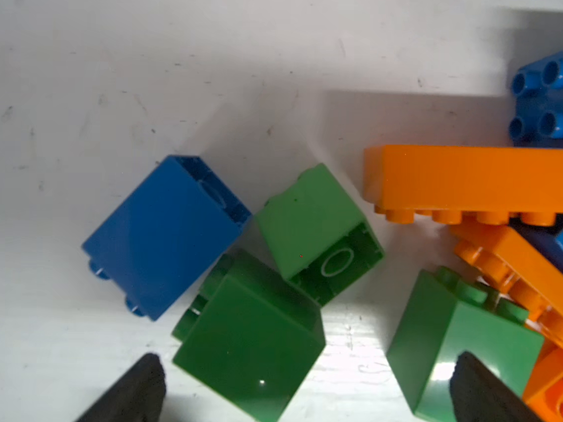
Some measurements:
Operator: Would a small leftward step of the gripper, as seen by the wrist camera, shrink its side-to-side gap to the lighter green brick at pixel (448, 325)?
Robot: no
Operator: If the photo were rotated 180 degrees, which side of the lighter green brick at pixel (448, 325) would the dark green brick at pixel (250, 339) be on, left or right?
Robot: right
